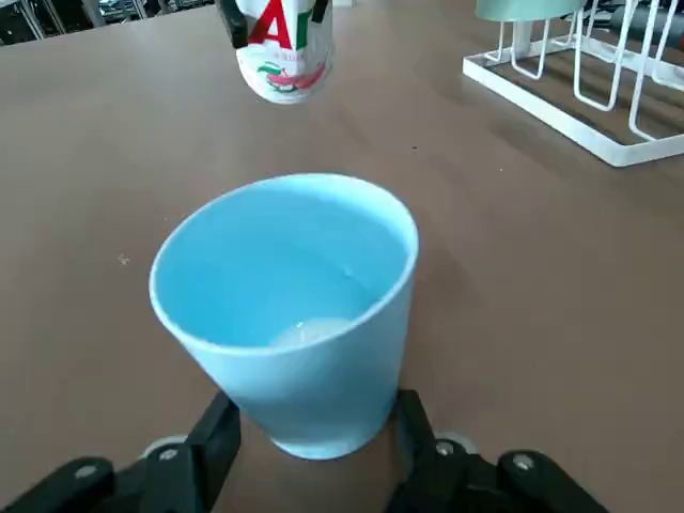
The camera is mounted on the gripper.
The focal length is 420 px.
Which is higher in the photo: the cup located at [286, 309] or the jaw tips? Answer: The cup located at [286, 309].
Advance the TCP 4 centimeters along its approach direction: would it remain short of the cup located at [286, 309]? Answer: No
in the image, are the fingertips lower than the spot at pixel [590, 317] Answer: Yes.
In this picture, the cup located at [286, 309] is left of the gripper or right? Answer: Left.
